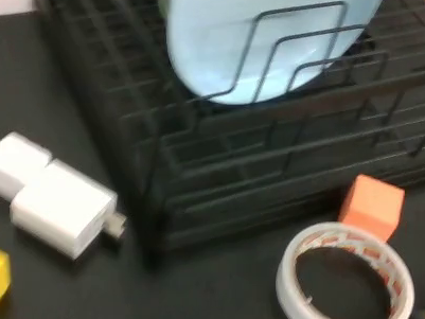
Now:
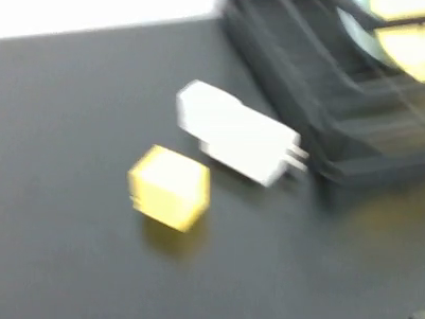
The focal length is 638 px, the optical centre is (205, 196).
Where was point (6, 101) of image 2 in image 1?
out of view
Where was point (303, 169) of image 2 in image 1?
[125, 232]
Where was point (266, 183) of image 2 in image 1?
[80, 256]
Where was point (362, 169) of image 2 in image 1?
[184, 235]
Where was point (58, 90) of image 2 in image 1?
out of view
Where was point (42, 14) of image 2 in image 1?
out of view
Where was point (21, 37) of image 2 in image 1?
out of view
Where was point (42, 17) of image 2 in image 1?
out of view
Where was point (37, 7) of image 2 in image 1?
out of view
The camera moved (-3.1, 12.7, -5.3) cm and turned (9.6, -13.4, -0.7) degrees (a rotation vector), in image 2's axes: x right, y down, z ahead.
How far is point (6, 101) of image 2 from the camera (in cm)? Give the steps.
Same point in image 1: out of view, so can't triangulate
Estimated depth ≈ 57.7 cm
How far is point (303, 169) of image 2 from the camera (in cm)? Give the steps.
Same point in image 1: (125, 232)
Lens distortion: small
Corrected for the turn = (125, 232) rotated by (-9.6, 13.4, 0.7) degrees = (274, 342)
Shift in y = 342 - 169 = 173 px
Pixels from centre = 342 - 196 = 146 px
Depth = (focal length × move down - pixels from centre × move ahead) / shift = (638 × 12.7 - 146 × (-5.3)) / 173 = (8102.6 - (-773.8)) / 173 = 8876.4 / 173 = 51.3 cm
